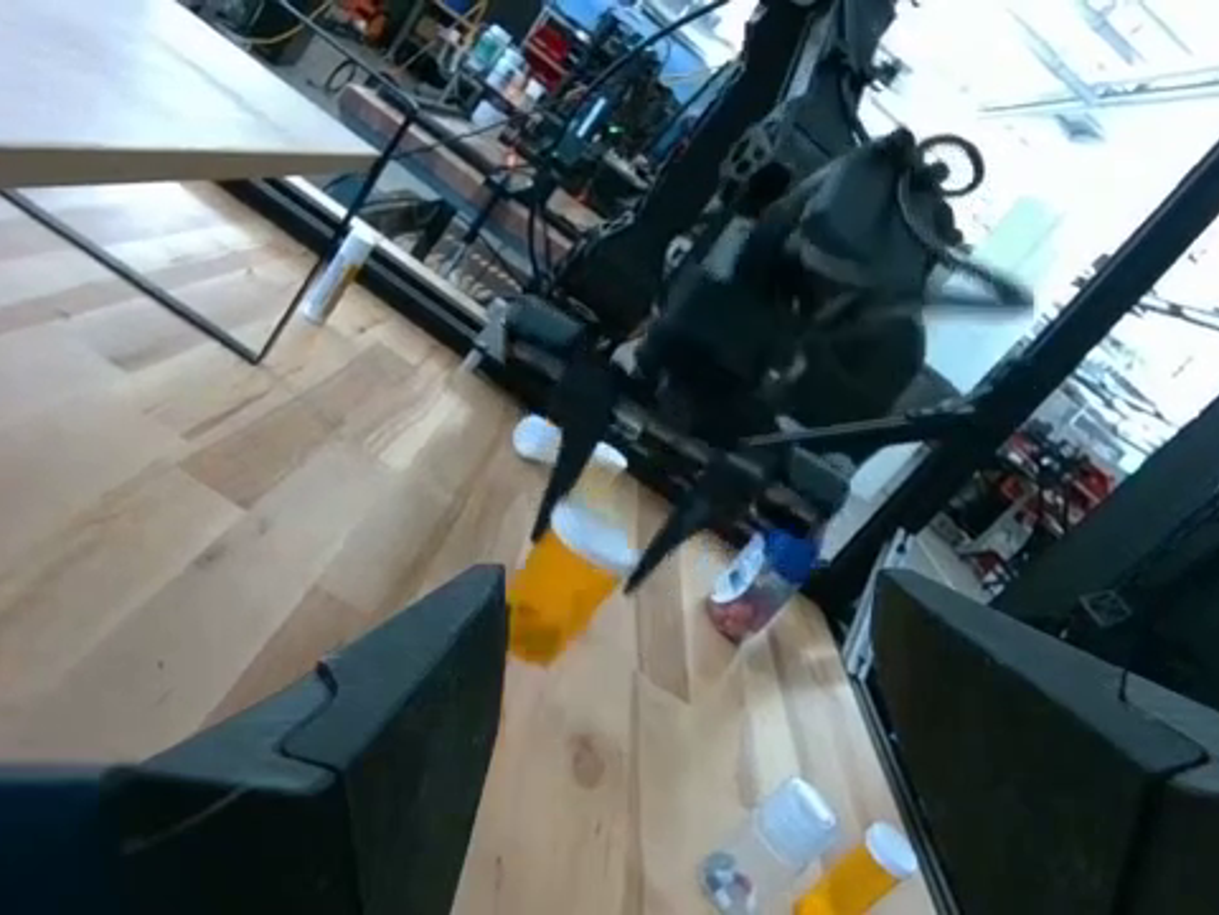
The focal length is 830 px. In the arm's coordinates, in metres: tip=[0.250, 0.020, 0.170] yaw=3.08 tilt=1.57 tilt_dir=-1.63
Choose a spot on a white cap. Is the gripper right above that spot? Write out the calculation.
White cap: at (592, 535)
Where the gripper would land: below the picture
Offset right in the picture ≈ 0.037 m
Offset up in the picture ≈ 0.245 m
Picture right, in the arm's axes = (cos(yaw), sin(yaw)) = (cos(3.08), sin(3.08)) = (-0.998, 0.062)
Picture up, in the arm's axes = (-sin(yaw), cos(yaw)) = (-0.062, -0.998)
Move = offset right × picture right + offset up × picture up = 0.037 × (-0.998, 0.062) + 0.245 × (-0.062, -0.998) = (-0.052, -0.242) m
Goal = tip + move = (0.250, 0.020) + (-0.052, -0.242) = (0.198, -0.222) m
Length of the move = √((-0.052)² + (-0.242)²) = 0.248 m
Lined up (within 0.02 m)? 0.248 ≥ 0.02, so no
